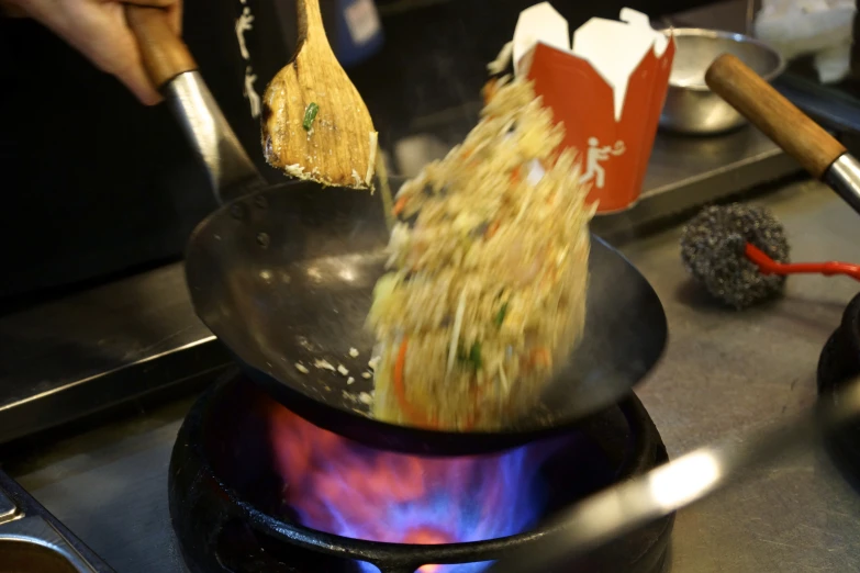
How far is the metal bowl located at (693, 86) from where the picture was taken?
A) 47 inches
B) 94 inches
A
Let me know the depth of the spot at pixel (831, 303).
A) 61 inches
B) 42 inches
B
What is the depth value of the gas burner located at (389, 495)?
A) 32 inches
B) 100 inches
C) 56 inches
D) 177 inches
A
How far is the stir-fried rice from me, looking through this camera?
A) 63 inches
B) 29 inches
B
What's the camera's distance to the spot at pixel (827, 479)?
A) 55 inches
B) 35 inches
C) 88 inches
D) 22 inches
B
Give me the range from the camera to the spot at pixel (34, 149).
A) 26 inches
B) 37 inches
B
